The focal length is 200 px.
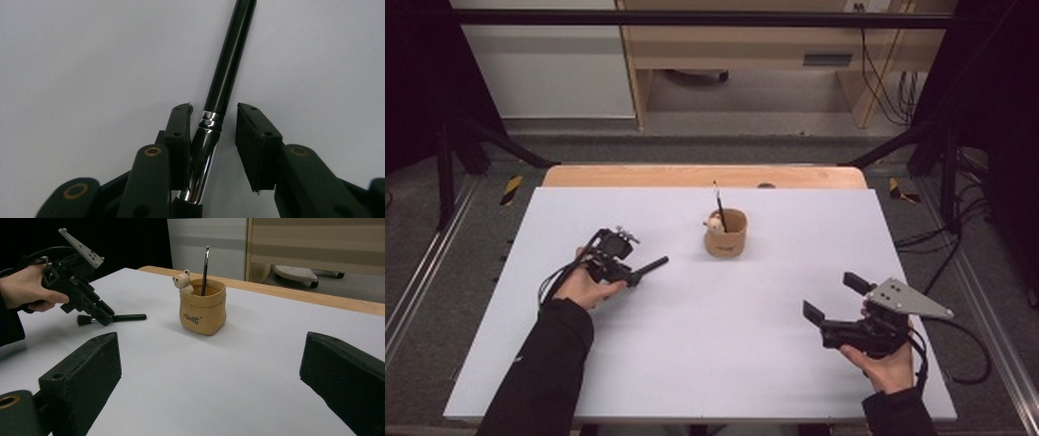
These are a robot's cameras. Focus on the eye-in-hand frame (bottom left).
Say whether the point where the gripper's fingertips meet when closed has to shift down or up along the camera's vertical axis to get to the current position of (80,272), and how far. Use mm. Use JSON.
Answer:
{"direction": "up", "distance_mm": 101}

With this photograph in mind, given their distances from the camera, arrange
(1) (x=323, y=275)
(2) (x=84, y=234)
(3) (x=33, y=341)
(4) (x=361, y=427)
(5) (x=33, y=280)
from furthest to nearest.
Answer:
(1) (x=323, y=275) → (2) (x=84, y=234) → (3) (x=33, y=341) → (5) (x=33, y=280) → (4) (x=361, y=427)

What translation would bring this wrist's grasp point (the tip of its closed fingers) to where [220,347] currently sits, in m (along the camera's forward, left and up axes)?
(0.204, -0.038, -0.026)

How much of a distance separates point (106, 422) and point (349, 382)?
0.239 meters

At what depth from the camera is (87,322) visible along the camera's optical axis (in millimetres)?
417

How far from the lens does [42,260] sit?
1.096ft

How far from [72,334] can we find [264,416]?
367 mm

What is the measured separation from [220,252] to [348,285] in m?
1.177

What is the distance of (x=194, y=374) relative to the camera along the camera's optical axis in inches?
10.81

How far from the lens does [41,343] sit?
1.217 ft

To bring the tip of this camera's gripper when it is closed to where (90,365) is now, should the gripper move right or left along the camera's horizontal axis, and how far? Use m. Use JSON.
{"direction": "left", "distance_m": 0.043}

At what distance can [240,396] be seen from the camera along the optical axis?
239 millimetres

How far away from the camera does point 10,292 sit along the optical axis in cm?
32.0

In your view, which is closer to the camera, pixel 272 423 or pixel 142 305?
pixel 272 423

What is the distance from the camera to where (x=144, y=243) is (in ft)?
4.913

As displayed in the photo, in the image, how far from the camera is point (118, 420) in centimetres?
22.9

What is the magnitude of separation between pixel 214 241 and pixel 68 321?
1355 mm

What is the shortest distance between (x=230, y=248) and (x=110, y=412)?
149.9 centimetres

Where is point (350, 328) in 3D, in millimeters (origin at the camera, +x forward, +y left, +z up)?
(323, -261, -2)

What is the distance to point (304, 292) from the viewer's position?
47.7cm

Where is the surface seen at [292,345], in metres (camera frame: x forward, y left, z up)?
(0.303, -0.154, -0.029)

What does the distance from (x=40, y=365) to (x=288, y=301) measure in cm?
47.6

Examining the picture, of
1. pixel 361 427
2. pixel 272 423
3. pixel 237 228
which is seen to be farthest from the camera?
pixel 237 228

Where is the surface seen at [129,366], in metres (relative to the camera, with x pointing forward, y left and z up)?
(0.300, 0.095, -0.060)

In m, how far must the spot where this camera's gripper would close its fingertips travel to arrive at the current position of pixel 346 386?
0.065

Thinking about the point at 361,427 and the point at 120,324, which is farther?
the point at 120,324

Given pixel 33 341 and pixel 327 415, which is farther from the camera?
pixel 33 341
